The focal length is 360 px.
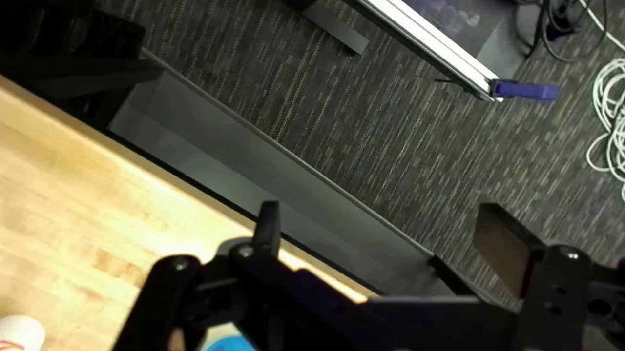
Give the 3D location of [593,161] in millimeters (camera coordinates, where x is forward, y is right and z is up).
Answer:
(1760, 1378, 69)

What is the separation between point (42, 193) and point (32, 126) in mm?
77

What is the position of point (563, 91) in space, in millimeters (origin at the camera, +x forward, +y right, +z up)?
(1616, 1131, 378)

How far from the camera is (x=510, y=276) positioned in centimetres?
13.3

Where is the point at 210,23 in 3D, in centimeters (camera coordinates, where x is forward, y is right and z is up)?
(130.1, -37.3, 55.3)

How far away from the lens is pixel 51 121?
39.5 cm

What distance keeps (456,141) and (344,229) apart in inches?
26.12

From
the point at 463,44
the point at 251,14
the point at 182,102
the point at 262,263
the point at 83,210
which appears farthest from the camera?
the point at 182,102

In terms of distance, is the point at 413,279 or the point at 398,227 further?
the point at 413,279

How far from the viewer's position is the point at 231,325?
47.0cm

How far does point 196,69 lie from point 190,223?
3.435 feet

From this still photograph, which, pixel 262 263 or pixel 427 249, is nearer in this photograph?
pixel 262 263

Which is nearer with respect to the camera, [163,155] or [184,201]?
[184,201]

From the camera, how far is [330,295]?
3.43 inches

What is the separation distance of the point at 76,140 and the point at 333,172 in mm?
1202

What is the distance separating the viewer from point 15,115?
385 mm

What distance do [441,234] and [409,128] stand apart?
575 mm

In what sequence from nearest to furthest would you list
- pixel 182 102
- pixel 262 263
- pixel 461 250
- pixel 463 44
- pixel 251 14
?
pixel 262 263, pixel 463 44, pixel 251 14, pixel 182 102, pixel 461 250

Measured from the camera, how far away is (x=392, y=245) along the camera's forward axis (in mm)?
1829

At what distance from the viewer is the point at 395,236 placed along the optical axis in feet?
5.948

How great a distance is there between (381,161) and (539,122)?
2.513ft

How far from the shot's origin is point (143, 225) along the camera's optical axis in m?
0.436

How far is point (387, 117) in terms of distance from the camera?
1.516 m
